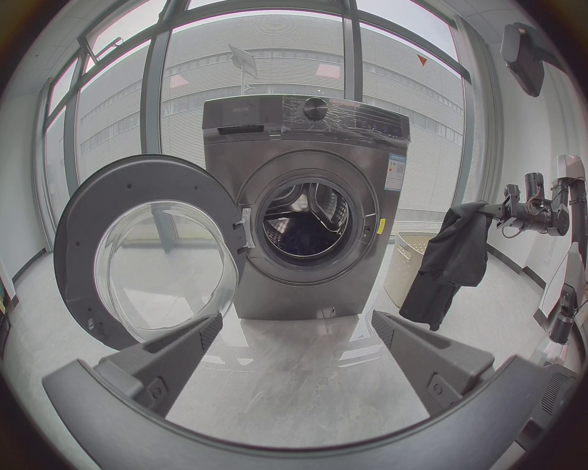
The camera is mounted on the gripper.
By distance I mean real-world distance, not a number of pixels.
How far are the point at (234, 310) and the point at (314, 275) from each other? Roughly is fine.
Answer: 461 mm
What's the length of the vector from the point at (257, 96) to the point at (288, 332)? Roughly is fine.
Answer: 843 mm
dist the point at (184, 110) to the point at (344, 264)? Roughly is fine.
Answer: 1457 mm
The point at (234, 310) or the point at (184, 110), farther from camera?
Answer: the point at (184, 110)
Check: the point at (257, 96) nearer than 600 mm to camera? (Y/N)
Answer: Y
